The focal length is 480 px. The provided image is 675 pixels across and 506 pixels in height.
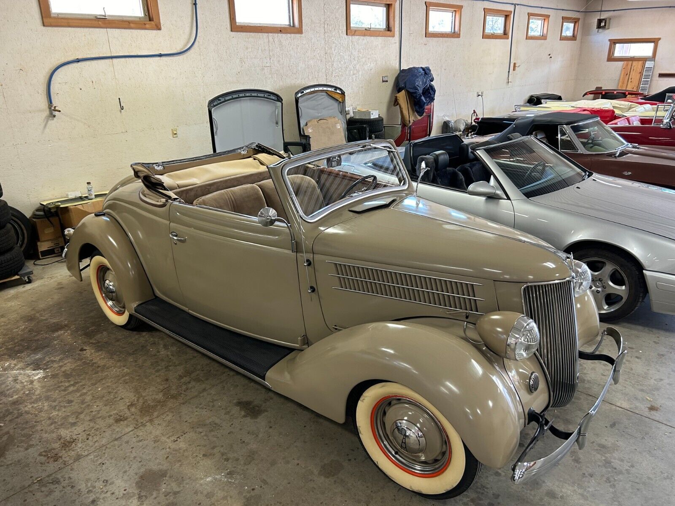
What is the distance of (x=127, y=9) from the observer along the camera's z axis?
6.44 meters

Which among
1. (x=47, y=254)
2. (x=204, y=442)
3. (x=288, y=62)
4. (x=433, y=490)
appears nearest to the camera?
(x=433, y=490)

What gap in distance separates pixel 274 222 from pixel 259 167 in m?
1.63

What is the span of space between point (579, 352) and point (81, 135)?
20.5 feet

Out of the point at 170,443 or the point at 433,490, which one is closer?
the point at 433,490

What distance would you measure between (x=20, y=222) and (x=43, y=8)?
2558 millimetres

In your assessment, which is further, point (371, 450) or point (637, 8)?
point (637, 8)

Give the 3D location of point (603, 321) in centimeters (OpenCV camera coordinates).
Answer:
(222, 57, 396)

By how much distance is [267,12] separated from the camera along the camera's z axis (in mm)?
8031

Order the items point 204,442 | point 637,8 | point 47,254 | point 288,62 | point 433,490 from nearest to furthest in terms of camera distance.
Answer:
1. point 433,490
2. point 204,442
3. point 47,254
4. point 288,62
5. point 637,8

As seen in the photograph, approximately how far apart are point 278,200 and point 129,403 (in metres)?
1.73

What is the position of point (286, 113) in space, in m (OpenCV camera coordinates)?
(-0.92, -2.51, 8.56)

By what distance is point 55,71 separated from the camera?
5863mm

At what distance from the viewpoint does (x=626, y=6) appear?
52.8 ft

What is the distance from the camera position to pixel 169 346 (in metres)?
3.84

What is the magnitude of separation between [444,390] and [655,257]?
2.53 metres

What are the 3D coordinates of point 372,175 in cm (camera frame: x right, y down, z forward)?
(24, -54, 329)

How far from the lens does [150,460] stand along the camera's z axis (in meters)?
2.67

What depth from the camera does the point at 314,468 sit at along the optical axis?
8.45ft

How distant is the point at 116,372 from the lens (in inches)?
138

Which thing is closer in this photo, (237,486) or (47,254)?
(237,486)

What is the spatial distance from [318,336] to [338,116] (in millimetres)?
6490

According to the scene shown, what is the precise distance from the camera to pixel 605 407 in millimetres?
2979
